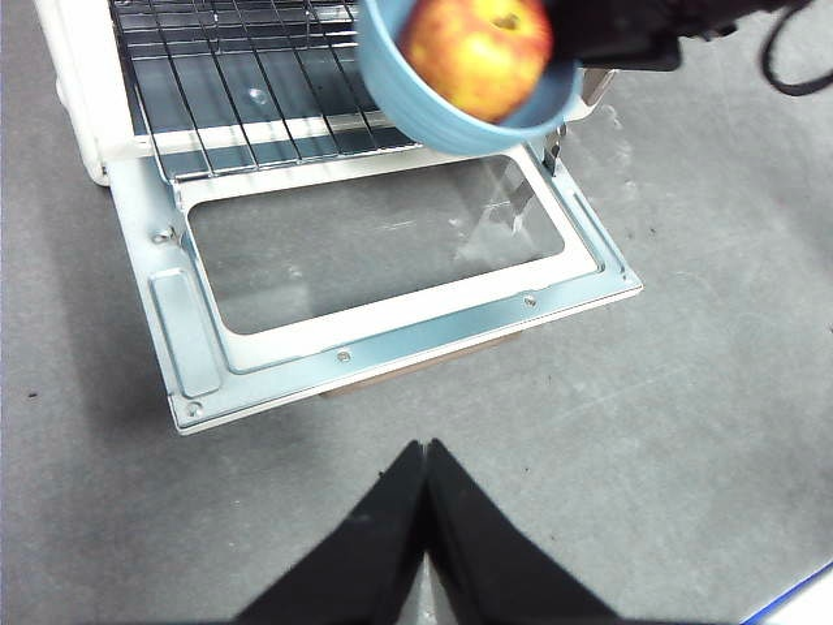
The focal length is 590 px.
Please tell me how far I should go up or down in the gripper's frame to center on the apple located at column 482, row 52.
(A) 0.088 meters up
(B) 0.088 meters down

A

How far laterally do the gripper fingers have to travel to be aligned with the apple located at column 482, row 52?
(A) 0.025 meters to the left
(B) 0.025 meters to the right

B

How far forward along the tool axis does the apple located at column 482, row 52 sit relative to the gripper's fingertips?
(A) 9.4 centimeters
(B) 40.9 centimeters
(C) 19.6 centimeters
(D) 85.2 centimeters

C

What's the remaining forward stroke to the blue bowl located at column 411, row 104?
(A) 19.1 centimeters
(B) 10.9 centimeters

A

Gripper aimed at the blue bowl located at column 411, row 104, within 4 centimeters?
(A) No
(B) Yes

A

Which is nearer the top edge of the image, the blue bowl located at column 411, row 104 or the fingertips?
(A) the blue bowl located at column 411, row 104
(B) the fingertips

A

